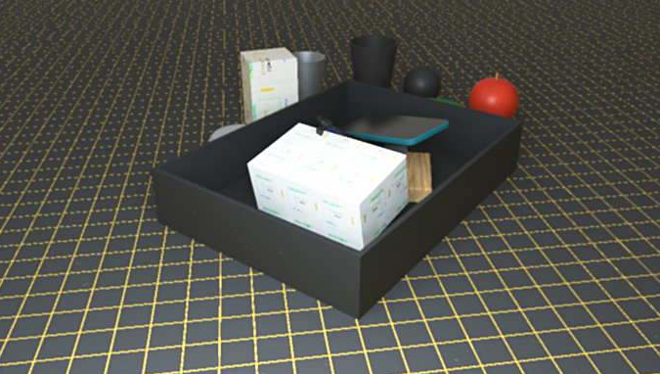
Query: How much greater is the camera distance to the cup located at (373,60) than to the box located at (330,184)?
Result: 0.365 m.
Query: Which of these two is further from the camera: point (228,149), point (375,174)?
Result: That would be point (228,149).
Query: Let me know the depth of the ball located at (422,82).
Result: Estimated at 1.065 m.
Query: How far is point (446,143) from me, looking through this camera?
Result: That's 0.931 m.
Query: Point (421,178): less than 0.37 m from camera? Write 1 for yes and 0 for no.
Result: 0
Query: Point (341,151) — depth?
Result: About 0.740 m from the camera.
Query: Checking: how far is point (382,210) from my camera right now?
Result: Around 0.708 m.
Query: What is the depth value of point (190,162)?
Result: Close to 0.767 m.
